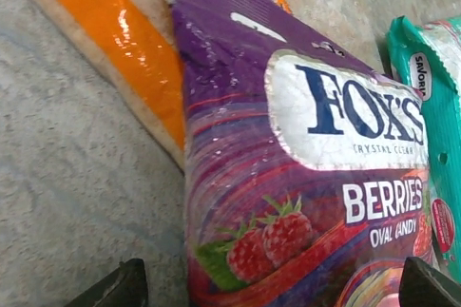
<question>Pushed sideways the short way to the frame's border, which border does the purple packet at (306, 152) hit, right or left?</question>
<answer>right</answer>
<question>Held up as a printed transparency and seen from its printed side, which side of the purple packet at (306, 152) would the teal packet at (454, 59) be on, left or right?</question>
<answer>right</answer>
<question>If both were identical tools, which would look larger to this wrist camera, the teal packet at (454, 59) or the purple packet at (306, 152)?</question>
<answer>the purple packet</answer>
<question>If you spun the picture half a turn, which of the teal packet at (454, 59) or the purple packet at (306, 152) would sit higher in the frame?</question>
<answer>the purple packet</answer>
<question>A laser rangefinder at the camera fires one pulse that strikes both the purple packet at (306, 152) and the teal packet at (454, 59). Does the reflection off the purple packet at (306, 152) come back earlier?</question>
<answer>yes</answer>
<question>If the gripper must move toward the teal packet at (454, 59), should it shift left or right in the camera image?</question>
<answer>right</answer>
